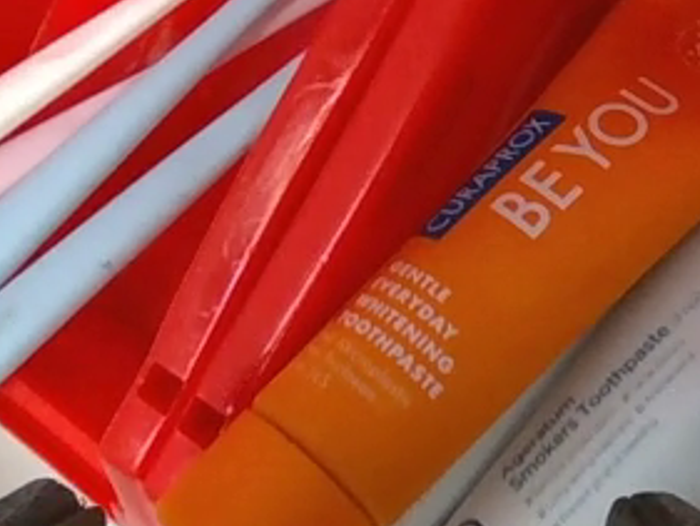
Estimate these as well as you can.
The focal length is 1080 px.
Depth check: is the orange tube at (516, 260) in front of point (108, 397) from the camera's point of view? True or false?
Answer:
true
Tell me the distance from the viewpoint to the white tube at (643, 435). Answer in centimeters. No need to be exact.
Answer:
It's about 17 centimeters away.
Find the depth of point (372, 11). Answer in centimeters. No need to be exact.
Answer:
17 centimeters from the camera.
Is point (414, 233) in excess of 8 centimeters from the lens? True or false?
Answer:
true
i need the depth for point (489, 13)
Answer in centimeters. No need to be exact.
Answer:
Approximately 17 centimeters.
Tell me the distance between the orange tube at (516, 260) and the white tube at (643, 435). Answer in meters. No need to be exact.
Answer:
My estimate is 0.04 meters.
